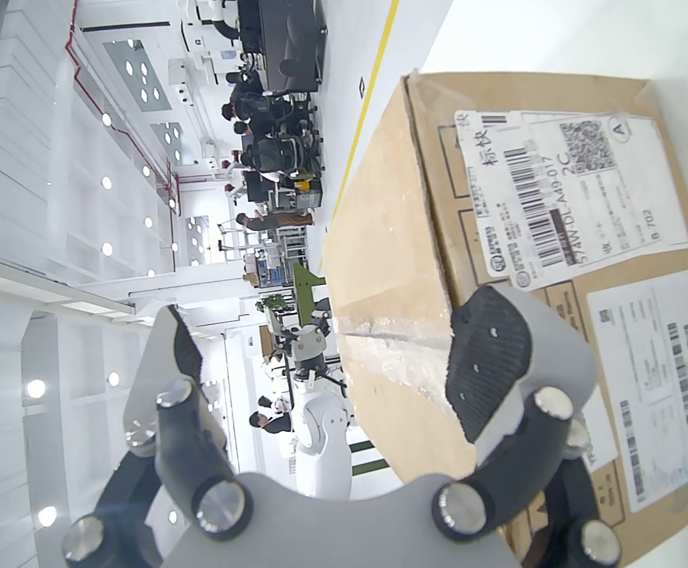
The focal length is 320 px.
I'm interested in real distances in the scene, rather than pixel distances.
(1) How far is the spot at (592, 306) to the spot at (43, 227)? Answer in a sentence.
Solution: The spot at (43, 227) lies at a distance from the spot at (592, 306) of about 5.713 m.
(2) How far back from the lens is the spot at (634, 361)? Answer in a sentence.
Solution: Along the camera's viewing axis, the spot at (634, 361) is 0.132 m out.
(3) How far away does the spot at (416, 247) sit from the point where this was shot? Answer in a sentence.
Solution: The camera sees the spot at (416, 247) at a depth of 0.145 m.
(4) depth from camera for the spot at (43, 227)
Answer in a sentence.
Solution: From where the picture was taken, the spot at (43, 227) is about 4.083 m away.
